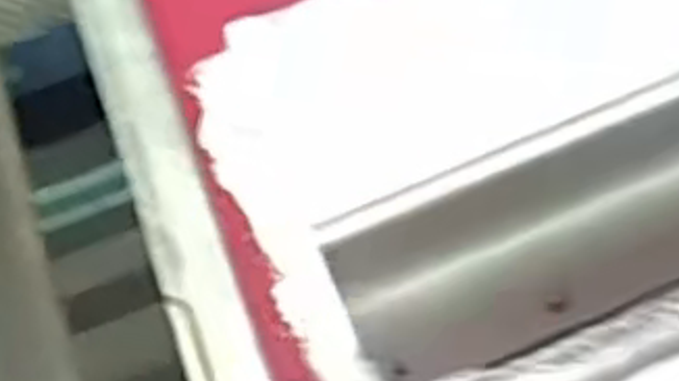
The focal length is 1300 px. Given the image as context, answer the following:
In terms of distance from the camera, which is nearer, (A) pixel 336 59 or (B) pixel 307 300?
(B) pixel 307 300

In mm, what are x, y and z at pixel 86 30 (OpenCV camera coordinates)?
(-171, -109, 886)

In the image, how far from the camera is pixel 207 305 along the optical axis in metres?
0.739

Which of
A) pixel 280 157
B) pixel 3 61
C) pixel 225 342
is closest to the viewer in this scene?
pixel 225 342

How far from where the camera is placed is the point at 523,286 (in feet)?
2.209

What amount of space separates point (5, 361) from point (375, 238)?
0.332 m

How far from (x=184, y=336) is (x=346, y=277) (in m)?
0.125

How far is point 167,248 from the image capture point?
0.749 m

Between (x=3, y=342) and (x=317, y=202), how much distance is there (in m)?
0.237

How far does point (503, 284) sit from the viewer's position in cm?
67.1

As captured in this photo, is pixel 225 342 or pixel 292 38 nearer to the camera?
pixel 225 342

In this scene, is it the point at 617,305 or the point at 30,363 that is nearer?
the point at 617,305

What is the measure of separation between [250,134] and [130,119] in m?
0.076

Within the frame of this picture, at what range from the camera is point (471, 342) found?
67.9 centimetres

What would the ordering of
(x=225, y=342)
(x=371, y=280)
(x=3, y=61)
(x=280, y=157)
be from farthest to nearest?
(x=3, y=61) > (x=280, y=157) > (x=225, y=342) > (x=371, y=280)

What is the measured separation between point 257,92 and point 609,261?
267mm

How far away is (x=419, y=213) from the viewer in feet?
2.154

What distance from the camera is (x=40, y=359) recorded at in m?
0.871

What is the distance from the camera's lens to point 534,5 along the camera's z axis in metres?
0.858

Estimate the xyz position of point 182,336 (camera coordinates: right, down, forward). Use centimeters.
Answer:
(-8.8, 8.2, 73.4)

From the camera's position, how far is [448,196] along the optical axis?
2.161 ft

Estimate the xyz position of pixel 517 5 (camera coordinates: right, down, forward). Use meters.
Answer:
(0.119, -0.124, 0.859)

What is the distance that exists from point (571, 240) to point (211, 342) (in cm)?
21.0
